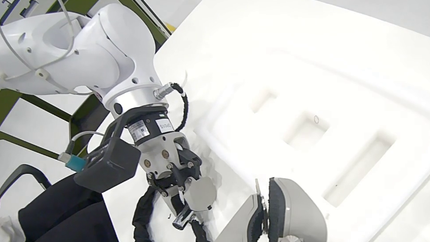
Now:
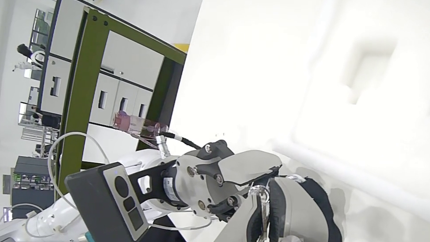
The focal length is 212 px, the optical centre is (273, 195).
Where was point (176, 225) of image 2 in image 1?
hidden
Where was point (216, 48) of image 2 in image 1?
[190, 47]
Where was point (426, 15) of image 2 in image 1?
[302, 85]
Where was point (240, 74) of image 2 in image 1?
[200, 74]
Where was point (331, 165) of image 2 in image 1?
[225, 151]
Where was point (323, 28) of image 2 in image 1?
[253, 68]
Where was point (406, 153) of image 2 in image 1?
[265, 155]
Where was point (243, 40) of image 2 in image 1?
[211, 51]
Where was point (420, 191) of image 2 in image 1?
[263, 178]
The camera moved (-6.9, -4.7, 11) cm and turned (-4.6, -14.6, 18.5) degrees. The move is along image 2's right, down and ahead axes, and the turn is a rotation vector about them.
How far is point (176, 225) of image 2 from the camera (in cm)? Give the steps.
In image 1: hidden, so can't triangulate
Depth by eye ≈ 50.0 cm
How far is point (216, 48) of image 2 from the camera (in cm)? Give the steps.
In image 1: (190, 47)
Lens distortion: too large to triangulate
Depth by eye ≈ 39.6 cm
